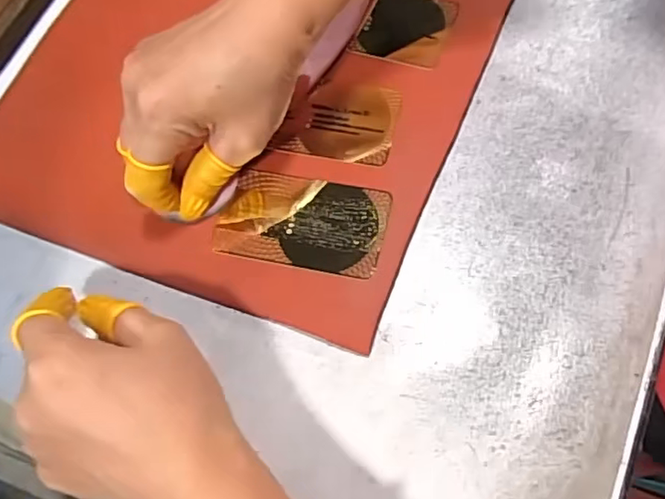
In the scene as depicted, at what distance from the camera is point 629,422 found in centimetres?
24.5

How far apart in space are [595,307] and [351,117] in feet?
0.524

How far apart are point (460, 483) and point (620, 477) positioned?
68mm

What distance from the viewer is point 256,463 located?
229mm

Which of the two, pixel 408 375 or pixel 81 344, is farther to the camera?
pixel 408 375

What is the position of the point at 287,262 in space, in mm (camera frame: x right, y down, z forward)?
(-22, 7, 294)

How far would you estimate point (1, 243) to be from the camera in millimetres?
333

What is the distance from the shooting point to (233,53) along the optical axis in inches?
10.29

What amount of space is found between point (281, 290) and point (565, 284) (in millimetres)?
139

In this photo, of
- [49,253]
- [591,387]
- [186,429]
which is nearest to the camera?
[186,429]

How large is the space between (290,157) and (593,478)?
212mm

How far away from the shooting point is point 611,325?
261 mm

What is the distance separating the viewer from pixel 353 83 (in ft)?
1.070

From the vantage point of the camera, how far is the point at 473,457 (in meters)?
0.250

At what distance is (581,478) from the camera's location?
23.9cm

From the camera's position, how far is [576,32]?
12.89 inches

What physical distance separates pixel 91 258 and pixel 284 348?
11.8 centimetres

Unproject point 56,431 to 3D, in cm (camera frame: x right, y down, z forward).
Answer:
(-10.1, 6.7, 22.3)

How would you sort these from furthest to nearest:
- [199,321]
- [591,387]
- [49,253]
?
[49,253]
[199,321]
[591,387]

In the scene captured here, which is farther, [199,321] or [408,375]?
[199,321]

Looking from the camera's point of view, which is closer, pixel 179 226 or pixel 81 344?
pixel 81 344

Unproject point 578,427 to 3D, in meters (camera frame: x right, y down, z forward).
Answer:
(0.108, 0.078, 0.247)

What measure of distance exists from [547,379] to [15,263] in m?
0.281
